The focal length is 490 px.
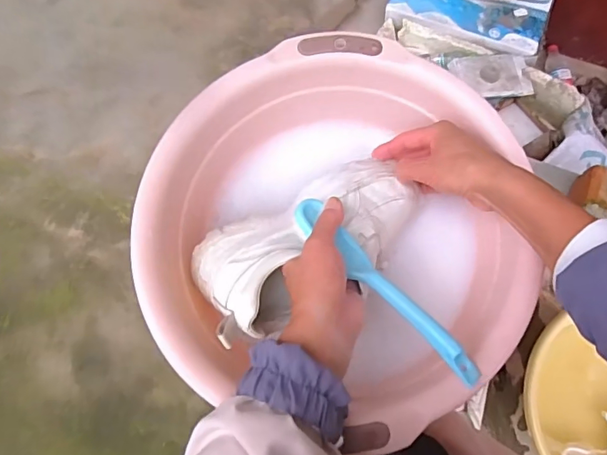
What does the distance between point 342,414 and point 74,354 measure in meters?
1.153

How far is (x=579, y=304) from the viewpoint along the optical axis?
33.7 centimetres

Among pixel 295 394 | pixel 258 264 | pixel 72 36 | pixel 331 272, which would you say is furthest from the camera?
pixel 72 36

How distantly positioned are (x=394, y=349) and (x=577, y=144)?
899mm

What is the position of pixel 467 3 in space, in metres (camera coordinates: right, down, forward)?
(0.447, -0.610, 1.266)

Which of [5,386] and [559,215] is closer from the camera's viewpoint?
[559,215]

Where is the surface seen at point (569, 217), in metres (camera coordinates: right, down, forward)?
(0.207, -0.007, 0.360)

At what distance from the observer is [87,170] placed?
55.42 inches

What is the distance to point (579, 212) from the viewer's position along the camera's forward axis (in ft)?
1.176

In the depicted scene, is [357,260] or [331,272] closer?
[331,272]

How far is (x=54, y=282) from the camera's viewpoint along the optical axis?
139.9 cm

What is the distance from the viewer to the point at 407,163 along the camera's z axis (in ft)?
1.537

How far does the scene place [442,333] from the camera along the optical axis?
392 millimetres

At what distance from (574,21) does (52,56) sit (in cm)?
176.9

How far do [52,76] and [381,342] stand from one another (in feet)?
5.532

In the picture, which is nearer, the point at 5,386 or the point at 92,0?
the point at 5,386

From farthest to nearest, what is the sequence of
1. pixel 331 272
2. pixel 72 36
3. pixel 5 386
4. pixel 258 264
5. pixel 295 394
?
pixel 72 36, pixel 5 386, pixel 258 264, pixel 331 272, pixel 295 394

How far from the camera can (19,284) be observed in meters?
1.414

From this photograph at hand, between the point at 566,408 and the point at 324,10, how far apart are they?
53.44 inches

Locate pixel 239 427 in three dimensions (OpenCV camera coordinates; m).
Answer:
(-0.041, 0.132, 0.331)

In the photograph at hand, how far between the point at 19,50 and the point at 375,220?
5.866 feet

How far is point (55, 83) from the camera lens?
67.75 inches

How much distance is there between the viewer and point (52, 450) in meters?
1.249
